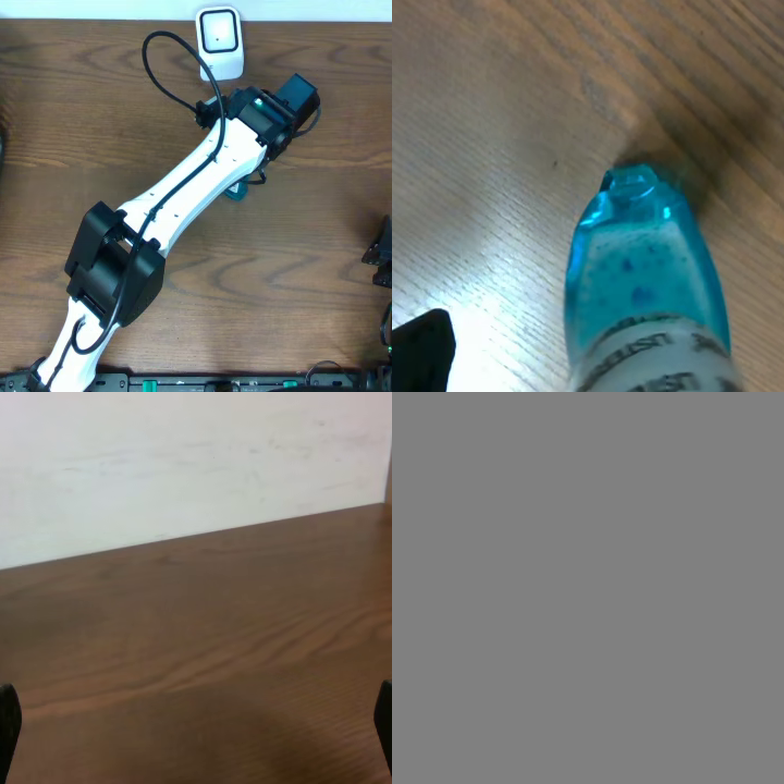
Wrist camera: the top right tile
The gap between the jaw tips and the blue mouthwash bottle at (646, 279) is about 4.5 cm.
